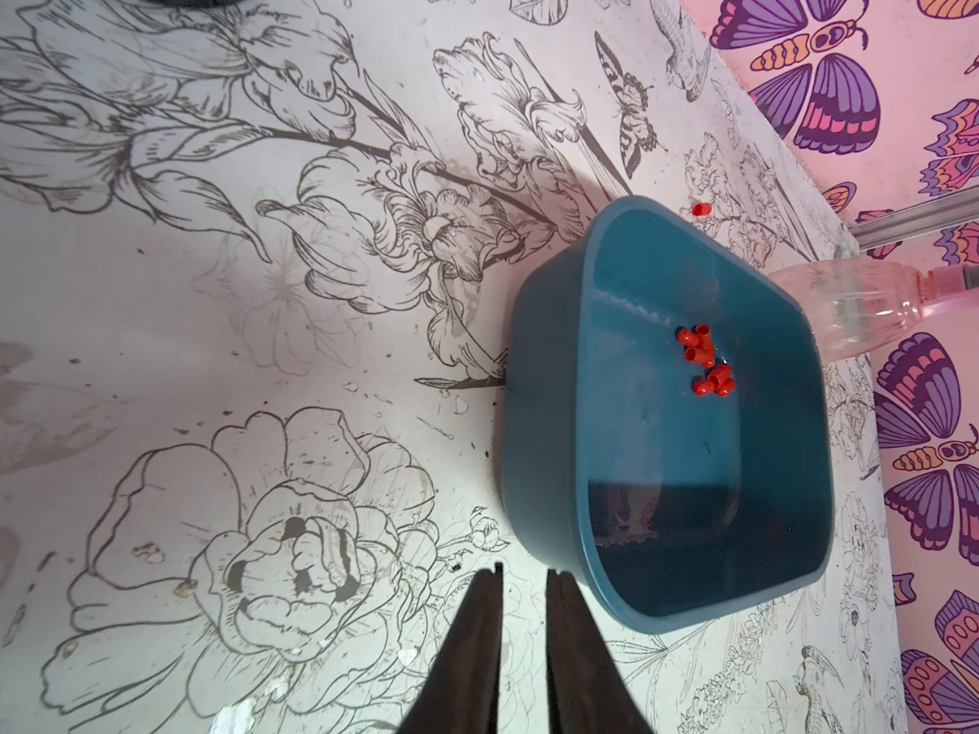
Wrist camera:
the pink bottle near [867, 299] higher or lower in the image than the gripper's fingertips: higher
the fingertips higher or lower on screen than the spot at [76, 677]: higher
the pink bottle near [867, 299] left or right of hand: right
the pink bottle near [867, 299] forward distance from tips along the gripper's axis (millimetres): 244
